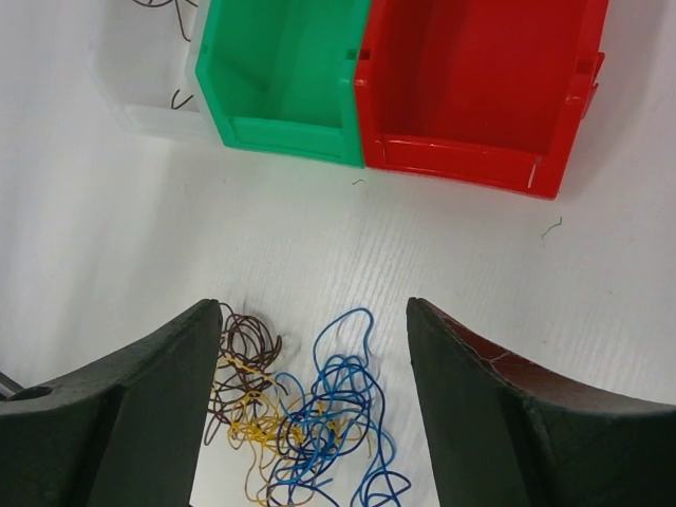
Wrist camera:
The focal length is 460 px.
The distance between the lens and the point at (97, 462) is 2.5 inches.
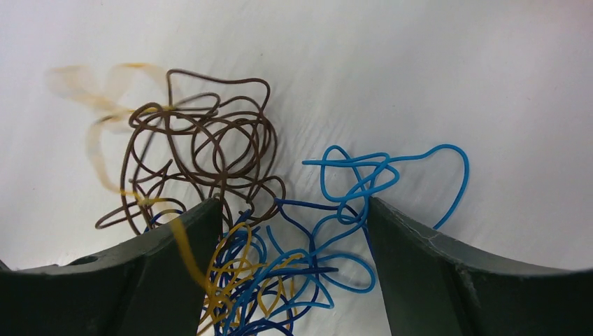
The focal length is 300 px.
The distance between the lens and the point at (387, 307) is 4.6 inches.
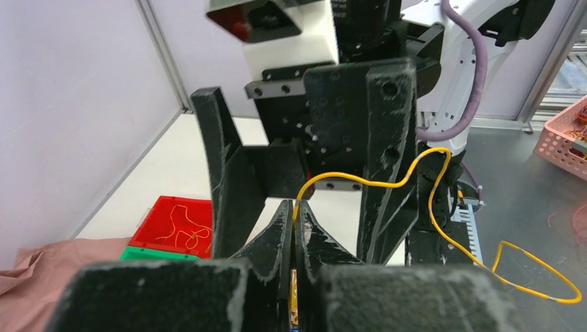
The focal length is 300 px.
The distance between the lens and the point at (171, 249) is 20.9 inches.
